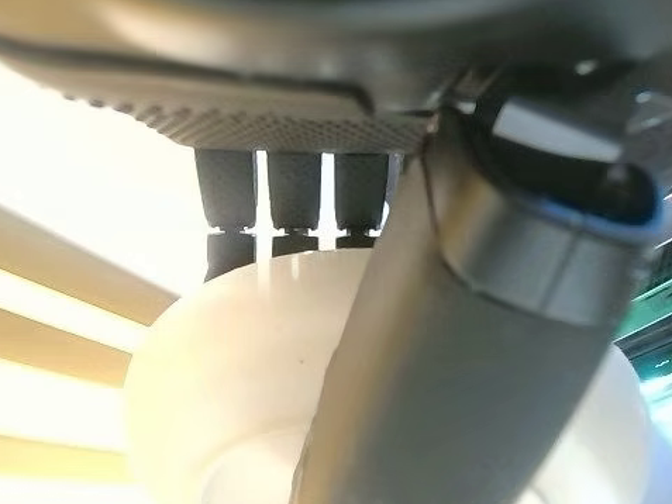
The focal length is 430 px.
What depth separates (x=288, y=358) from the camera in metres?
0.09

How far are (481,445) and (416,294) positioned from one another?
0.089 ft

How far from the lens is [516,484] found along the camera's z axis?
68 mm

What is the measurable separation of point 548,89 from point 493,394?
0.04m

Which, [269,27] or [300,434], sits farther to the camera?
[300,434]

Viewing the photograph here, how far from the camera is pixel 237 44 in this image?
0.05 meters

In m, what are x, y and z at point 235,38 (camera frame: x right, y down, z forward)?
(-0.012, -0.025, 0.053)

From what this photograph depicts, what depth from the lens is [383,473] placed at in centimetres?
7.0

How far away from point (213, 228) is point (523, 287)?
0.10 meters

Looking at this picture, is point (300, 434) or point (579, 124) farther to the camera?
point (300, 434)

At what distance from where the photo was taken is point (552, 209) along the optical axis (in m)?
0.05

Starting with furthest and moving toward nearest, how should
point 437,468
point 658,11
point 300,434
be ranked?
point 300,434 > point 437,468 > point 658,11

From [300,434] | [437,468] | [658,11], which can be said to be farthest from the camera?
[300,434]

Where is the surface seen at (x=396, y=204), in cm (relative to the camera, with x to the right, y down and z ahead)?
(0.9, -0.7, 6.4)

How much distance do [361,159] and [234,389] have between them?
6.4 centimetres

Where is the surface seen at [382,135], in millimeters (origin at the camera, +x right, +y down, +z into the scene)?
(8, -20, 74)

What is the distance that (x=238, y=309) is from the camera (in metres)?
0.10

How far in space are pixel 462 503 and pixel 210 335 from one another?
6.5cm

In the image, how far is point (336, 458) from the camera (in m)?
0.07

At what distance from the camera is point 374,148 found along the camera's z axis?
0.08 metres

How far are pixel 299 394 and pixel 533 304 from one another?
5.7 centimetres

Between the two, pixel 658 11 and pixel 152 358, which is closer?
pixel 658 11

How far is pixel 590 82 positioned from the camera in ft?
0.17
